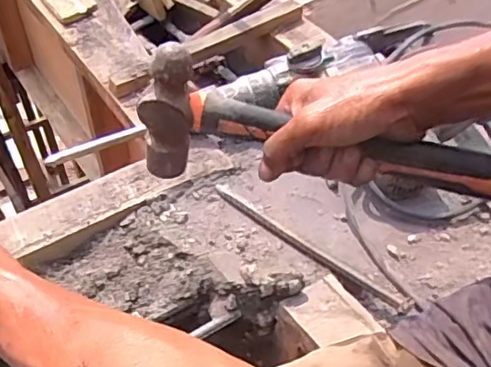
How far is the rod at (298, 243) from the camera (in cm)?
65.6
